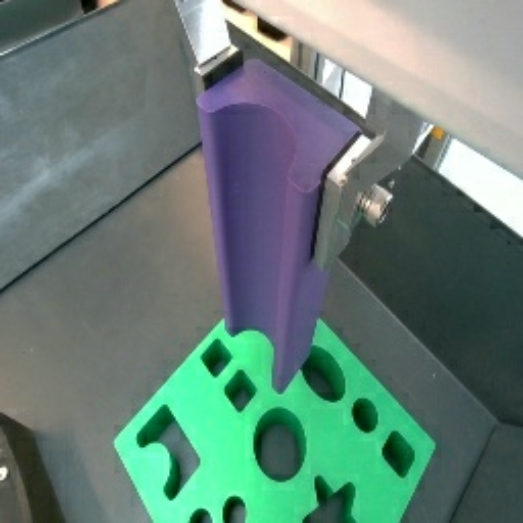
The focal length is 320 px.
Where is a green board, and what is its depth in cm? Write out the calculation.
Location: (203, 446)
Edges: (131, 421), (415, 421)
Apparent size = 415 - 131 = 284 px
Actual size ≈ 29.0 cm
Distance = focal length * actual size / apparent size = 320 * 29.0 / 284 = 32.7 cm
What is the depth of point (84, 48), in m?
0.466
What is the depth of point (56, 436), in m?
0.364
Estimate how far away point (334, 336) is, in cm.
36.5
